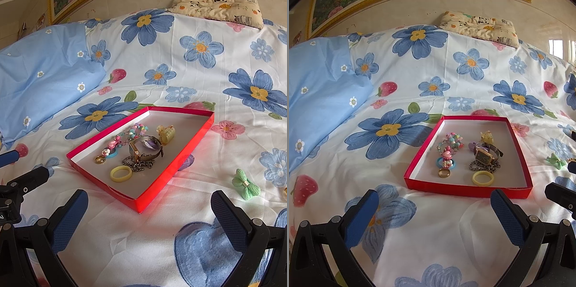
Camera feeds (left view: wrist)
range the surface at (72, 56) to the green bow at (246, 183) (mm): 994
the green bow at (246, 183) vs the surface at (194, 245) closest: surface at (194, 245)
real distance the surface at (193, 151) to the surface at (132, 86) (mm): 472
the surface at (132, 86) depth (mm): 620
